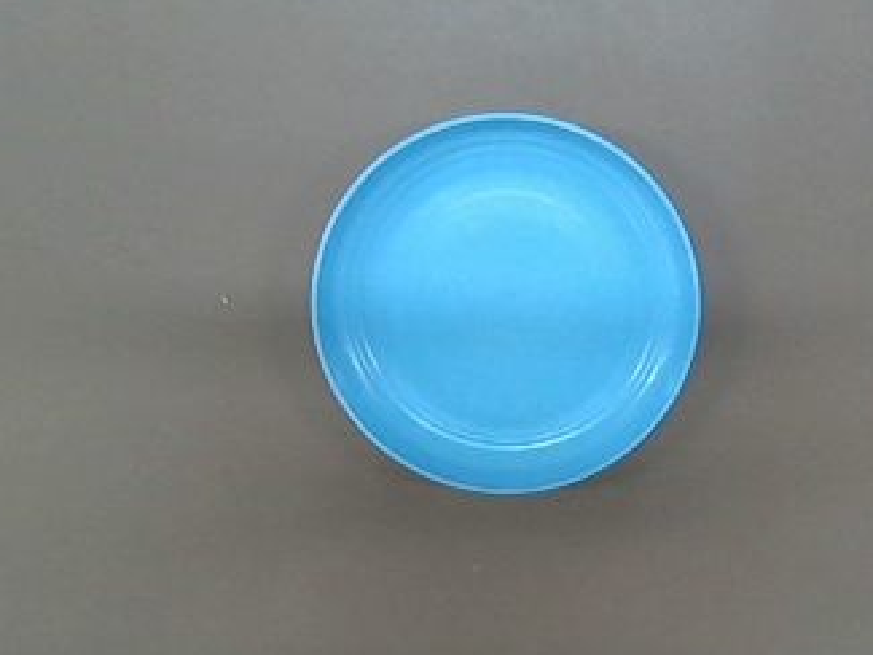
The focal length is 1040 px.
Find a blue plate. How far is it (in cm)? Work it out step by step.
Position in the image: (506, 283)
Endpoints: (312, 303), (699, 303)
Apparent size = 699 − 312 = 387 px
True size ≈ 19.7 cm
Depth = focal length × true size ÷ apparent size = 1040 × 19.7 ÷ 387 = 52.9 cm
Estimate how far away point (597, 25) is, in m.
0.523
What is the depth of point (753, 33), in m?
0.524
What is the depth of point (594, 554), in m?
0.586
